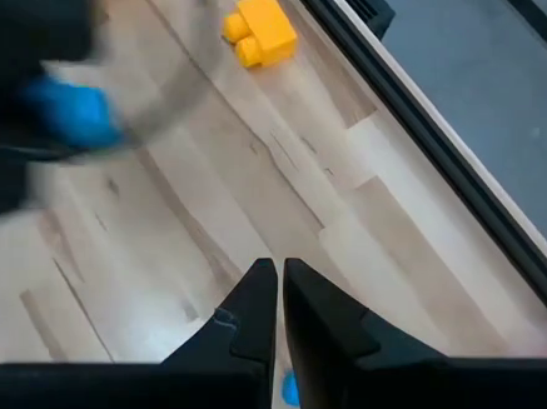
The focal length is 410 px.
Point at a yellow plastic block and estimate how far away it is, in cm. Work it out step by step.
Location: (258, 30)
Endpoints: (236, 45), (286, 16)
Size in the image = sqrt((286 - 236)^2 + (45 - 16)^2) = 58 px
Actual size: about 5.7 cm
Distance = focal length * actual size / size in the image = 410 * 5.7 / 58 = 40.3 cm
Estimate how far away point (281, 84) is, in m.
0.426
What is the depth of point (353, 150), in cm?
41.0
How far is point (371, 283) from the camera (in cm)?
38.2
